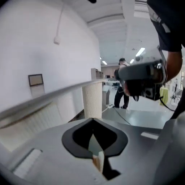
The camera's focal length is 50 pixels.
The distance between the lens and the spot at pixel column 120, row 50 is 306 cm.
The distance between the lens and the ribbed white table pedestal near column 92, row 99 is 71 cm.
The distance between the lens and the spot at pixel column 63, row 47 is 70 cm.
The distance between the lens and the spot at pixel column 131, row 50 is 273 cm.
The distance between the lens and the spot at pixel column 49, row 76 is 59 cm.
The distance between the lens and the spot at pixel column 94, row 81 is 43 cm.
